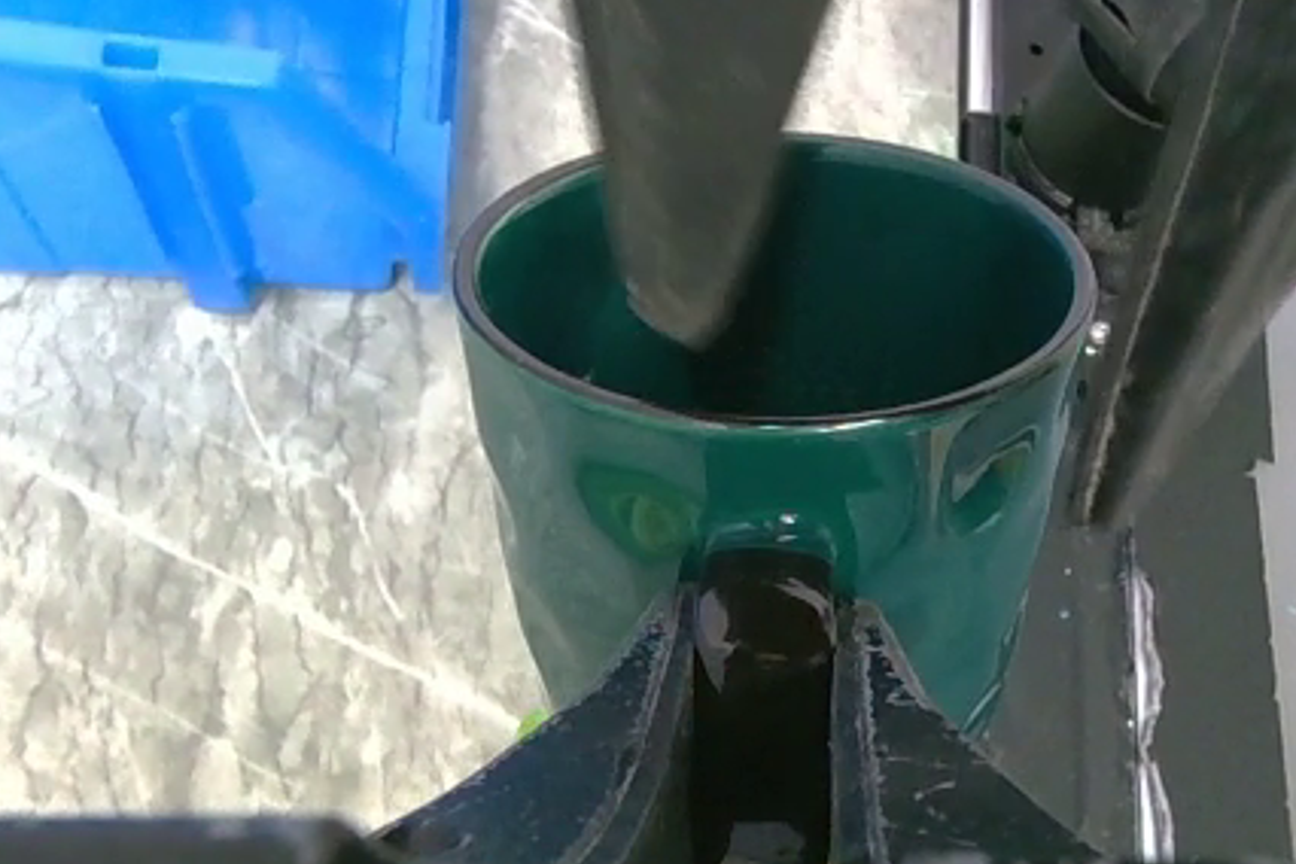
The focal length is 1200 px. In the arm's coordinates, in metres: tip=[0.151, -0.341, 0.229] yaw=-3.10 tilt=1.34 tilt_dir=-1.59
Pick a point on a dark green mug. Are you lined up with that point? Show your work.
Dark green mug: pixel (777, 463)
Where the gripper would land, going straight down: (782, 626)
Error right in the image ≈ -0.004 m
Error up in the image ≈ 0.012 m
Image right, in the arm's axes = (cos(yaw), sin(yaw)) = (cos(-3.10), sin(-3.10)) = (-0.999, -0.042)
Image up, in the arm's axes = (-sin(yaw), cos(yaw)) = (0.042, -0.999)
Move = error right × image right + error up × image up = -0.004 × (-0.999, -0.042) + 0.012 × (0.042, -0.999) = (0.005, -0.012) m
Goal = tip + move = (0.151, -0.341) + (0.005, -0.012) = (0.156, -0.353) m
Length of the move = √(0.005² + (-0.012)²) = 0.013 m
Lined up (within 0.02 m)? 0.013 < 0.02, so yes
